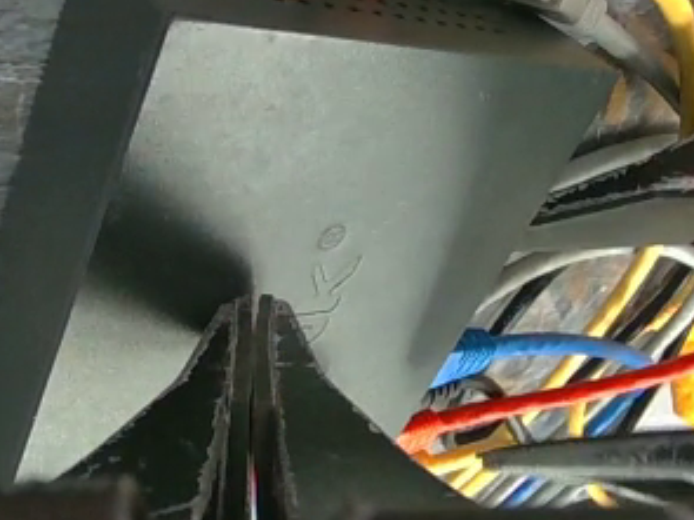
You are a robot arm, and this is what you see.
### From where this photo was taken, how far away is pixel (525,217) in m?
It's 0.188 meters away.

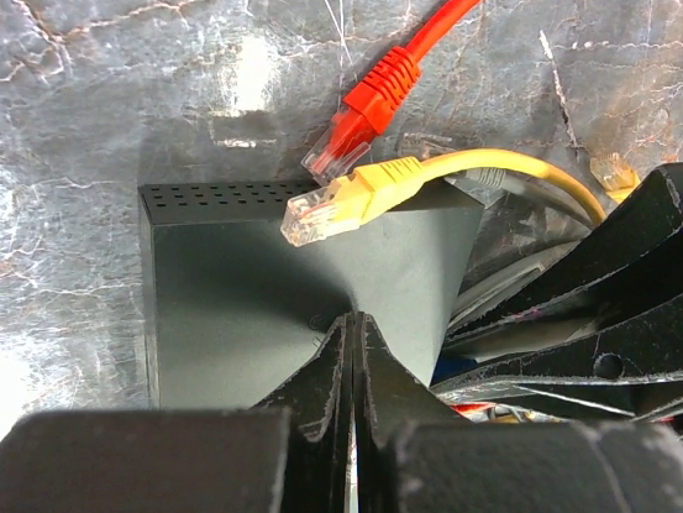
### From where this photo was taken, how far away is pixel (127,171) in m?
It's 0.125 meters away.

